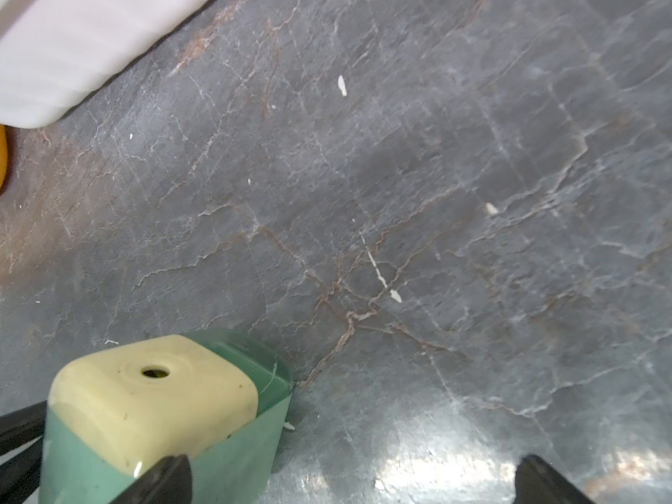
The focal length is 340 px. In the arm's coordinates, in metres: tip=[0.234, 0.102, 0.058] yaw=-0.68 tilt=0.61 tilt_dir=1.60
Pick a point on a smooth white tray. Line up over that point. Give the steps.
Smooth white tray: at (49, 48)
Going straight down, the gripper lands at: (404, 407)
Gap right in the picture ≈ -0.165 m
Gap up in the picture ≈ 0.153 m
Picture right, in the arm's axes = (cos(yaw), sin(yaw)) = (cos(-0.68), sin(-0.68)) = (0.778, -0.629)
Picture up, in the arm's axes = (-sin(yaw), cos(yaw)) = (0.629, 0.778)
Move = gap right × picture right + gap up × picture up = -0.165 × (0.778, -0.629) + 0.153 × (0.629, 0.778) = (-0.032, 0.223) m
Target = tip + move = (0.234, 0.102) + (-0.032, 0.223) = (0.202, 0.325) m
Distance to move = √((-0.032)² + 0.223²) = 0.225 m
Lined up to begin with (within 0.02 m)? 0.225 ≥ 0.02, so no
